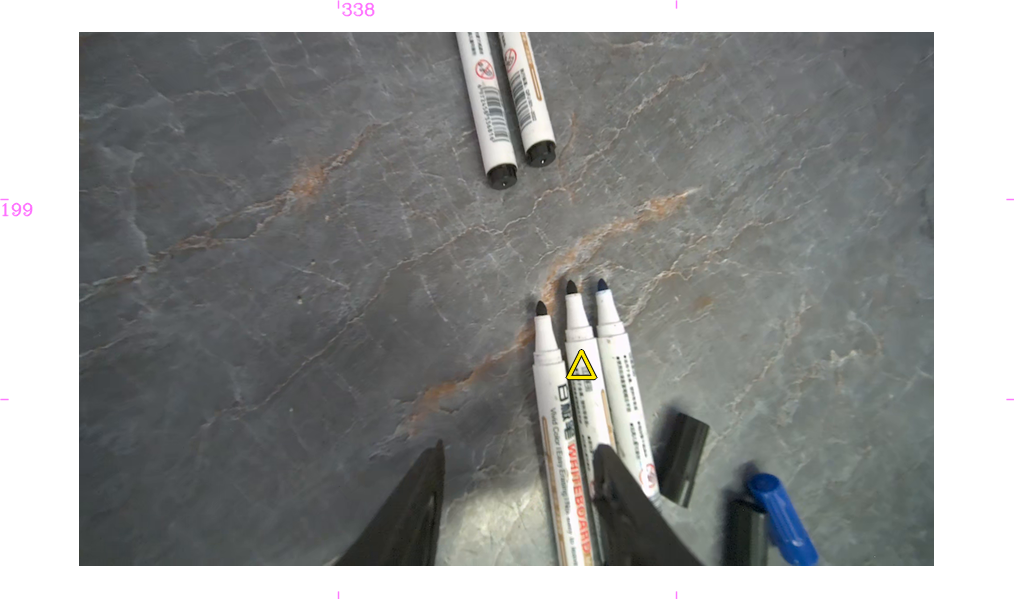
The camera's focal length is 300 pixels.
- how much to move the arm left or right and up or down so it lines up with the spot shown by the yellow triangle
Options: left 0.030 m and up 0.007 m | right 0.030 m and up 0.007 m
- right 0.030 m and up 0.007 m
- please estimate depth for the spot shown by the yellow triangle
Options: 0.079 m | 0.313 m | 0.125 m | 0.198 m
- 0.125 m
